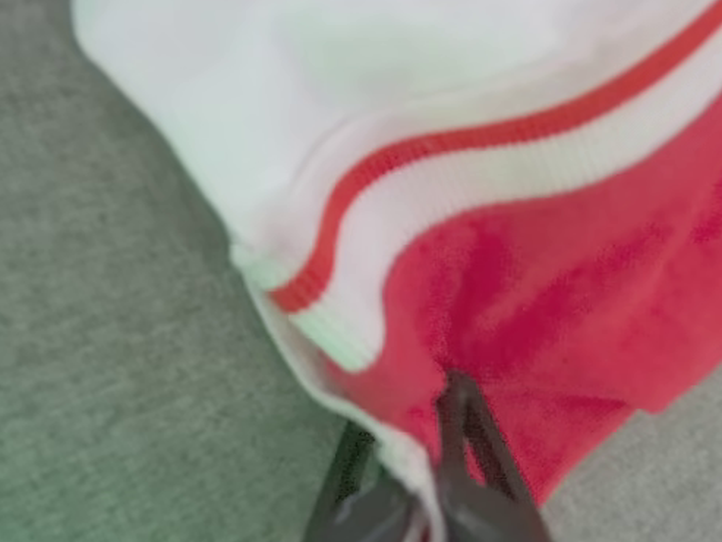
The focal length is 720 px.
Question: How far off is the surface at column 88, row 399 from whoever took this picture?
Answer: Maybe 97 millimetres.

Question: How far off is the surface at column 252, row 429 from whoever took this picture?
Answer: Maybe 104 millimetres.

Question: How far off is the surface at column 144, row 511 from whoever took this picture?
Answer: Maybe 100 millimetres.

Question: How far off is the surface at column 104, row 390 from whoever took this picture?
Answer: Maybe 98 millimetres.

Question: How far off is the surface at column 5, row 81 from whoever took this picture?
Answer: Maybe 93 millimetres.

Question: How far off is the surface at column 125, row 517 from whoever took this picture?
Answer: Maybe 99 millimetres.

